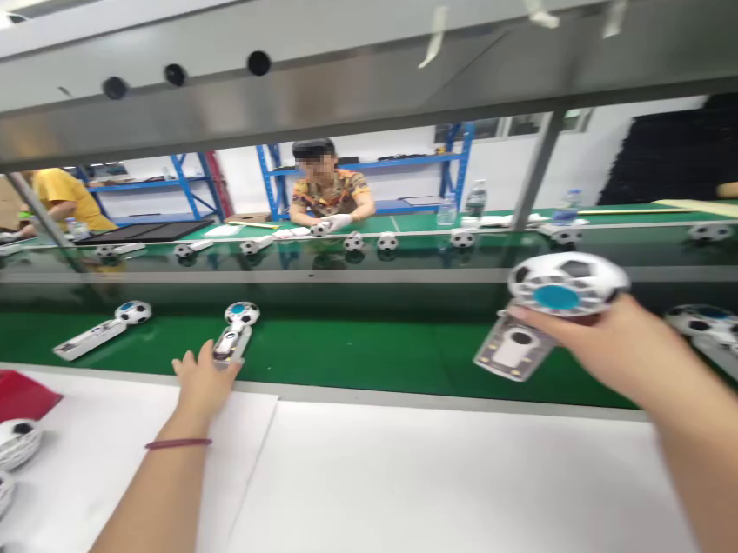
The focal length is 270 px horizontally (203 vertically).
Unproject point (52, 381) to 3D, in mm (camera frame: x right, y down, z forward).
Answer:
(-497, 226, 347)

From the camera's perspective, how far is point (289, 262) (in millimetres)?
3805

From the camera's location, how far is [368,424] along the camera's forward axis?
0.34m

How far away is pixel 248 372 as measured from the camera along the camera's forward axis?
1.366ft

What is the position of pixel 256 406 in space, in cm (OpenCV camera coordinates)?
(-14.7, 22.5, 34.5)

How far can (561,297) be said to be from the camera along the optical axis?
23.9 cm

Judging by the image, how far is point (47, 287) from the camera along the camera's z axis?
1099mm

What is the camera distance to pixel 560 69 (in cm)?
80.9

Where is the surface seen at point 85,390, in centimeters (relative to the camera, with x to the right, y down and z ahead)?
(-42.1, 23.0, 34.1)

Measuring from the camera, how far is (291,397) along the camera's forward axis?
0.37 metres

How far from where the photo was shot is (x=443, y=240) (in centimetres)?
129.7

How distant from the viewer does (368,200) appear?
1.23 metres
